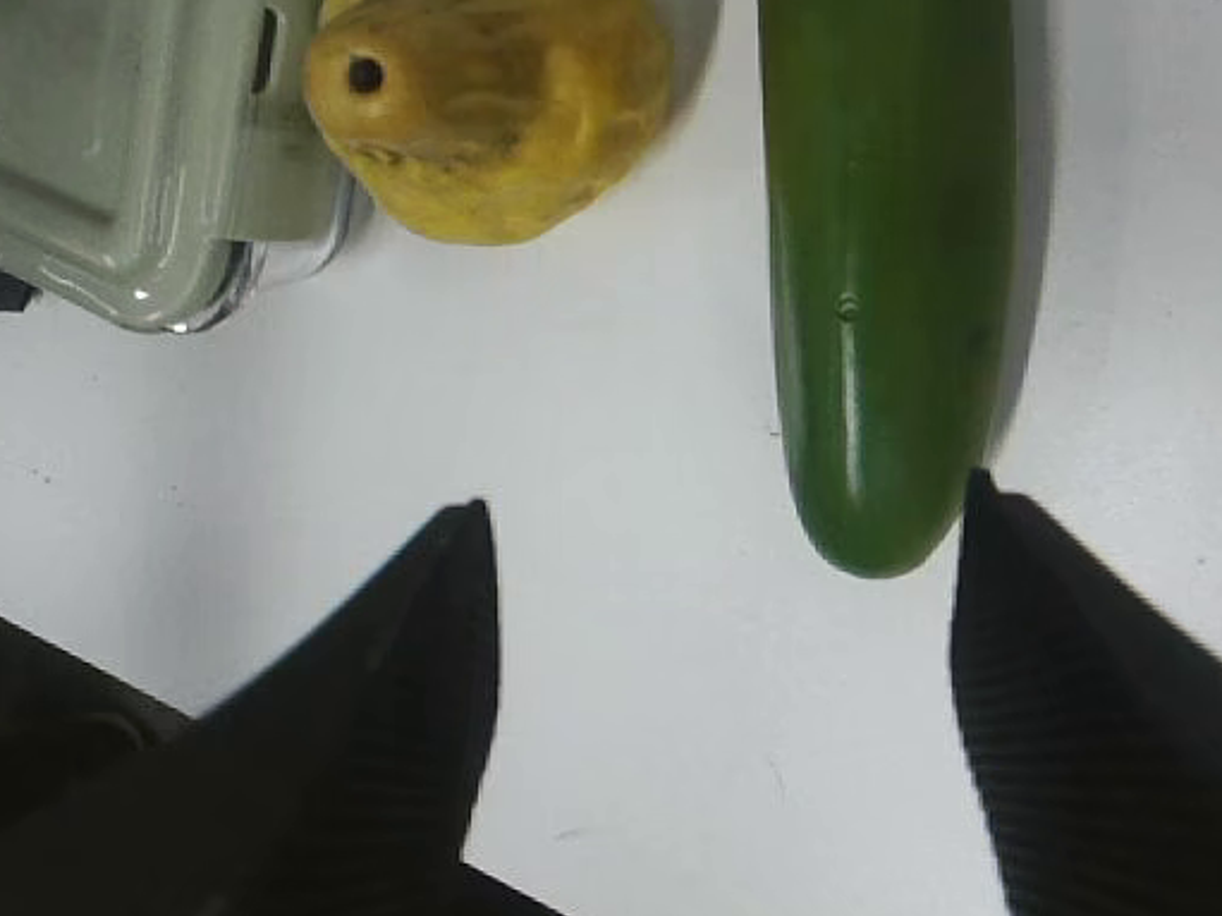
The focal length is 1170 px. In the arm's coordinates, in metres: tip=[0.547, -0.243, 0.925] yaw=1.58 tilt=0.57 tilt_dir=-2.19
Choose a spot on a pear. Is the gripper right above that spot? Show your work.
Pear: at (491, 80)
Where the gripper would land: (988, 407)
Offset right in the picture ~ -0.079 m
Offset up in the picture ~ 0.060 m
Picture right, in the arm's axes = (cos(yaw), sin(yaw)) = (cos(1.58), sin(1.58)) = (-0.009, 1.000)
Picture up, in the arm's axes = (-sin(yaw), cos(yaw)) = (-1.000, -0.009)
Move = offset right * picture right + offset up * picture up = -0.079 * (-0.009, 1.000) + 0.060 * (-1.000, -0.009) = (-0.059, -0.080) m
Target = tip + move = (0.547, -0.243) + (-0.059, -0.080) = (0.488, -0.323) m
Distance to move = sqrt((-0.059)**2 + (-0.080)**2) = 0.099 m
Lined up (within 0.02 m)? 0.099 >= 0.02, so no
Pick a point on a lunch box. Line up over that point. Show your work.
Lunch box: at (135, 37)
Where the gripper would land: (988, 407)
Offset right in the picture ~ -0.177 m
Offset up in the picture ~ 0.074 m
Picture right, in the arm's axes = (cos(yaw), sin(yaw)) = (cos(1.58), sin(1.58)) = (-0.009, 1.000)
Picture up, in the arm's axes = (-sin(yaw), cos(yaw)) = (-1.000, -0.009)
Move = offset right * picture right + offset up * picture up = -0.177 * (-0.009, 1.000) + 0.074 * (-1.000, -0.009) = (-0.072, -0.178) m
Target = tip + move = (0.547, -0.243) + (-0.072, -0.178) = (0.475, -0.421) m
Distance to move = sqrt((-0.072)**2 + (-0.178)**2) = 0.192 m
Already lined up (within 0.02 m)? 0.192 >= 0.02, so no
